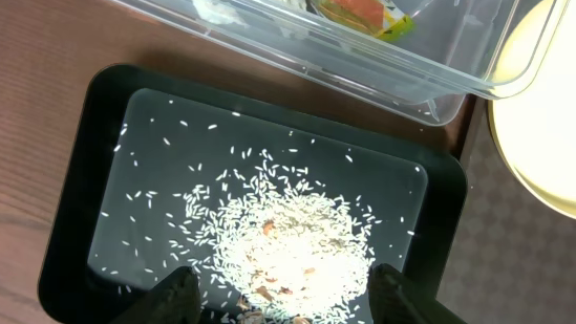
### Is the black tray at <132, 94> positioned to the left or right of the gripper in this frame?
left

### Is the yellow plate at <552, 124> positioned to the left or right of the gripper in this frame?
right

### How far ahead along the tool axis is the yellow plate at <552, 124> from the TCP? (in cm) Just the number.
18.5

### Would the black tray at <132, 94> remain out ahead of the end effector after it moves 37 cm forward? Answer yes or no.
No

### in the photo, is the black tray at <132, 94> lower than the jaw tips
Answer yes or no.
No

